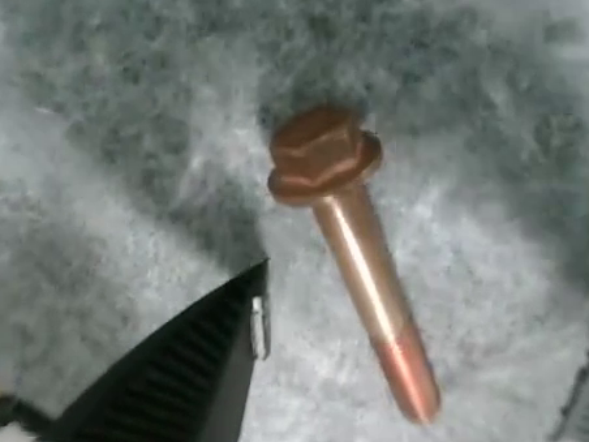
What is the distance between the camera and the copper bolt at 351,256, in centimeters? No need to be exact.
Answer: 11
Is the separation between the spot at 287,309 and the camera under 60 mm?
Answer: nope
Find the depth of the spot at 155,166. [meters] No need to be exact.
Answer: 0.12
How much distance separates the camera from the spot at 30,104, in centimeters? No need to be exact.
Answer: 11
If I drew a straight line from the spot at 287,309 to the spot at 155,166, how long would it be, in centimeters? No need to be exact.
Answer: 4
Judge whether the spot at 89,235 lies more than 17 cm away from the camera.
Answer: nope
